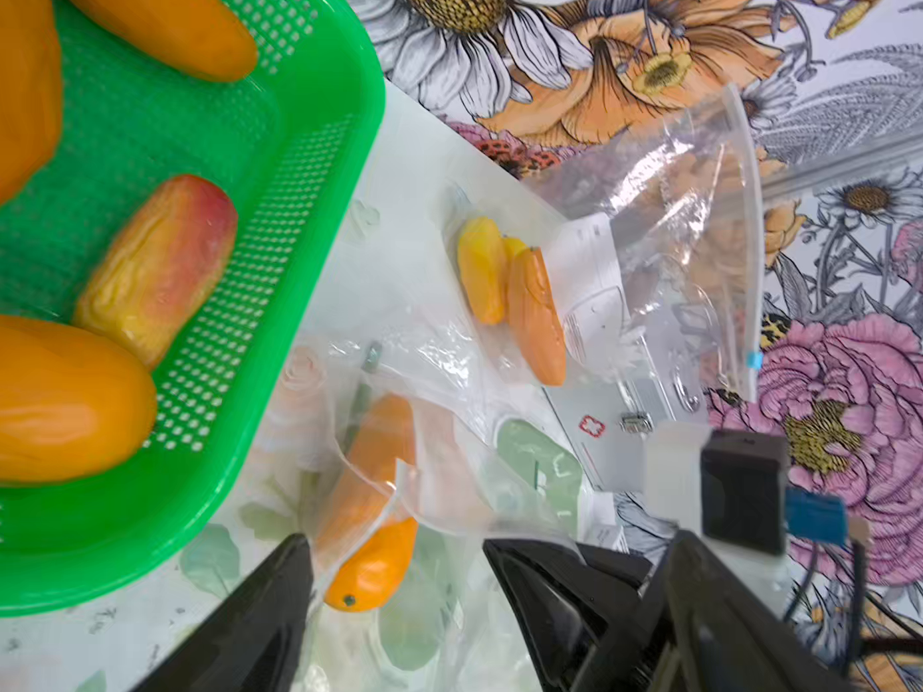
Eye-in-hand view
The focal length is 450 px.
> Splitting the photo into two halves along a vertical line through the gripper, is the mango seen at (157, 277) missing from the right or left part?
right
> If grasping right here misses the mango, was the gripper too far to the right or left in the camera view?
right
